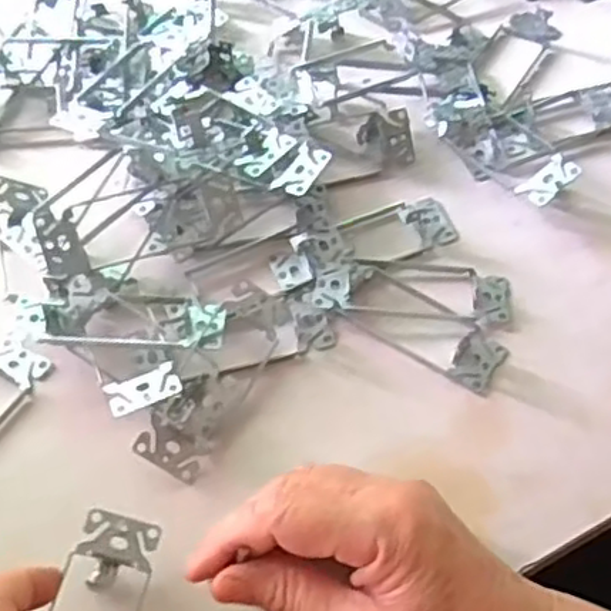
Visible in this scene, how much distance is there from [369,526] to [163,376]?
5.66 inches

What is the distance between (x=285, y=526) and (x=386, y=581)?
44 mm

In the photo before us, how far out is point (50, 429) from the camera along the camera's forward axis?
0.419 metres

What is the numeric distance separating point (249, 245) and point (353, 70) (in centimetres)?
15.5

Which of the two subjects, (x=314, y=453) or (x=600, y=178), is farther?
(x=600, y=178)

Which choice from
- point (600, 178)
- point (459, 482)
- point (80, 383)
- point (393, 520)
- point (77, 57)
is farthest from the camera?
point (77, 57)

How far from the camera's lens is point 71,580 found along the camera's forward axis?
37.3 centimetres

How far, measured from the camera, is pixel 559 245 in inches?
17.98

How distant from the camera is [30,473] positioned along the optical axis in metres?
0.406

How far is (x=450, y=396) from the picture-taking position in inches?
15.99

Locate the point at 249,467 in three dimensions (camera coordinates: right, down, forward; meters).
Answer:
(-0.027, 0.080, 0.397)

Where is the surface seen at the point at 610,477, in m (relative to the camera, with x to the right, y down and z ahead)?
(0.150, 0.085, 0.383)

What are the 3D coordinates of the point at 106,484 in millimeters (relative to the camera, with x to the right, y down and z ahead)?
(-97, 88, 400)

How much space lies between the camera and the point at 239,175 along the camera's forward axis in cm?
46.2

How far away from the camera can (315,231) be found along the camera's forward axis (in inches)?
18.41

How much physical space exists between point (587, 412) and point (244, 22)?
346 mm

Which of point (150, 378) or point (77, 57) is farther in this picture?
point (77, 57)

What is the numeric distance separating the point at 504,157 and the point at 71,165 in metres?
0.265

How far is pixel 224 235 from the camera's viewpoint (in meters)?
0.457

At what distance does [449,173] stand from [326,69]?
0.103 m

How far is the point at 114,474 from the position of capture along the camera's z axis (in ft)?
1.320

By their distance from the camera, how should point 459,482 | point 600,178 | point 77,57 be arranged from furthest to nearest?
1. point 77,57
2. point 600,178
3. point 459,482
